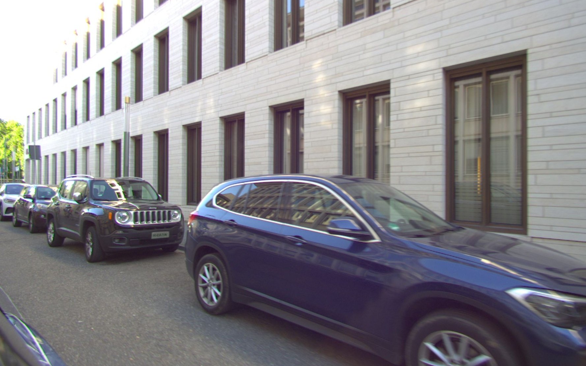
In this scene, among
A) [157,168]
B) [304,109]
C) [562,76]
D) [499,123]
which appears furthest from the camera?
[157,168]

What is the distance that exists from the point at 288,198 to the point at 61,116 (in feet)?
88.6

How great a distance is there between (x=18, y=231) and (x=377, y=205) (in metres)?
13.0

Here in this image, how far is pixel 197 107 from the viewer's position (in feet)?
38.9

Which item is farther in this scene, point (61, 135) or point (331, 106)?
point (61, 135)

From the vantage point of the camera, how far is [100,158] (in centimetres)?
1908

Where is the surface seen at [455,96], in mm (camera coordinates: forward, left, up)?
(6373, -3183, 1646)

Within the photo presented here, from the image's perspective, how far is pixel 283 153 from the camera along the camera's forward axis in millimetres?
9725

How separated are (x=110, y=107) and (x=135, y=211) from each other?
542 inches

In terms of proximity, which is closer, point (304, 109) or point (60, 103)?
point (304, 109)

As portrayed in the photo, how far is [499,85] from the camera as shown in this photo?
20.0ft

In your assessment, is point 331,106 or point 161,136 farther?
point 161,136

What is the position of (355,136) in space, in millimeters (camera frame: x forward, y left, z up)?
(8152, -1570, 1121)

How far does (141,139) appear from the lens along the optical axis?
15.0 metres

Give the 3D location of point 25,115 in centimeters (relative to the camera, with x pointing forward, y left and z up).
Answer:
(3230, 2617, 640)

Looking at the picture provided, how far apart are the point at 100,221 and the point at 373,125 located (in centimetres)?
594

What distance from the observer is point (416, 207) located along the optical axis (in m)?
3.20

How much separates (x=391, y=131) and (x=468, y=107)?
165 cm

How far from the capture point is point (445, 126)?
617cm

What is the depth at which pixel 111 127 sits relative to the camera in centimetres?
1736

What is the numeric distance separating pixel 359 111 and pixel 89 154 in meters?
17.9

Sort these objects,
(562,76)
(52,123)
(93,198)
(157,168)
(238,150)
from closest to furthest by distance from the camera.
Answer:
(562,76) → (93,198) → (238,150) → (157,168) → (52,123)

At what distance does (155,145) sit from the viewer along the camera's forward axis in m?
14.3
